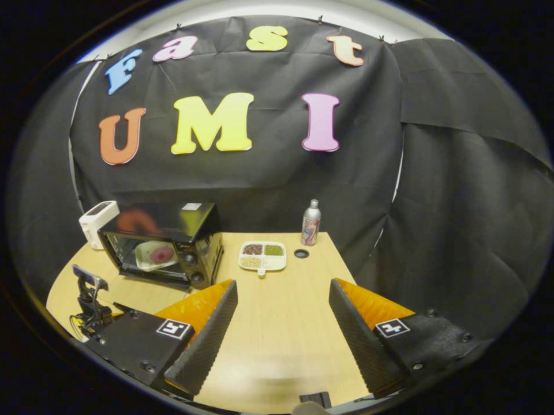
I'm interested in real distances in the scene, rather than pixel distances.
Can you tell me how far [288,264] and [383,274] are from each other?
630 millimetres

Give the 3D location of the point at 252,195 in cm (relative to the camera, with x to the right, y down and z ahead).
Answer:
(-10.5, -6.0, 78.2)

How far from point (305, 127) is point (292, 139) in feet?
0.282

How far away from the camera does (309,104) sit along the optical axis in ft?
2.125

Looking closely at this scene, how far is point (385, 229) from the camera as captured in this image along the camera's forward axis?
85.3 cm

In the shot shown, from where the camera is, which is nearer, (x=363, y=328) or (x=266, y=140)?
(x=363, y=328)

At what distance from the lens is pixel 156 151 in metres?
0.646

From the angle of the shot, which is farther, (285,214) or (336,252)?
(285,214)

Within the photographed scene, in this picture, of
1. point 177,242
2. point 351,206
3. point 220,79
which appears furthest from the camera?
point 351,206

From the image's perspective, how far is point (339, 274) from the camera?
0.530 metres

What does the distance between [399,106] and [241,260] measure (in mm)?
1064

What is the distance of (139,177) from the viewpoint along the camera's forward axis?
0.674 metres

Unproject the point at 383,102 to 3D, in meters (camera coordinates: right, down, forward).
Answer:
(0.508, -0.579, 0.632)

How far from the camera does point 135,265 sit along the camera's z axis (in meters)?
0.438

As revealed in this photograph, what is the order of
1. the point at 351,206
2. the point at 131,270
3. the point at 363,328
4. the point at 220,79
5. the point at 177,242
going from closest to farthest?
the point at 363,328, the point at 177,242, the point at 131,270, the point at 220,79, the point at 351,206

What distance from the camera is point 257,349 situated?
28.0cm

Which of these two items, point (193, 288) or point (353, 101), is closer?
point (193, 288)

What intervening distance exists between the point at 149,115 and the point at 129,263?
70.4 centimetres

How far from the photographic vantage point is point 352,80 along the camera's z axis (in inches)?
23.40

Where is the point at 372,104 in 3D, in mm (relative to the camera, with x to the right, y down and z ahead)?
(444, -557, 643)

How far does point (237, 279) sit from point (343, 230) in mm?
601

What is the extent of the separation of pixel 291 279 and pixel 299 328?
189 mm

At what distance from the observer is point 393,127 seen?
67.4 centimetres
